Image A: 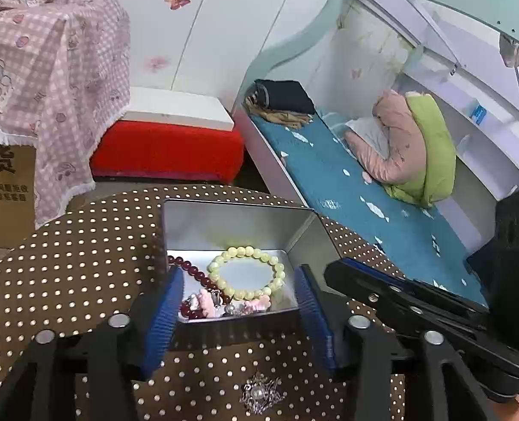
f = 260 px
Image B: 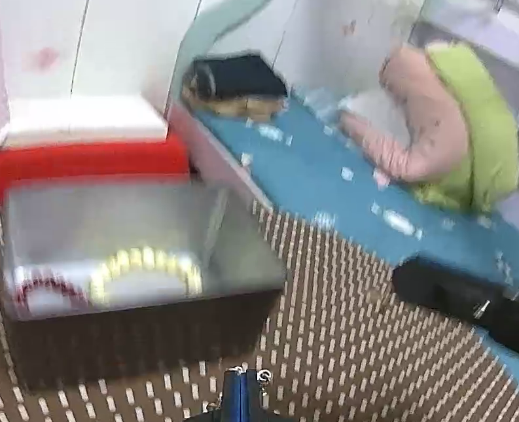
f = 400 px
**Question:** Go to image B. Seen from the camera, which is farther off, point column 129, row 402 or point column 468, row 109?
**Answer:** That would be point column 468, row 109.

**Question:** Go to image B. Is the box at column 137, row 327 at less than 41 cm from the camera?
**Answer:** Yes.

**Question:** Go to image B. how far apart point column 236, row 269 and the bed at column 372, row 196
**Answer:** I'd say 105.6 cm.

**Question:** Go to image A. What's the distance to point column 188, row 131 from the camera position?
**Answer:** Around 110.1 cm.

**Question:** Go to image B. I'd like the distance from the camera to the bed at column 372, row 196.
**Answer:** I'd estimate 124.3 cm.

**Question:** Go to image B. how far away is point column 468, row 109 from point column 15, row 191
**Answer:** Close to 146.6 cm.

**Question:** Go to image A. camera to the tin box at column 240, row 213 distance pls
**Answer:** 22.1 cm.

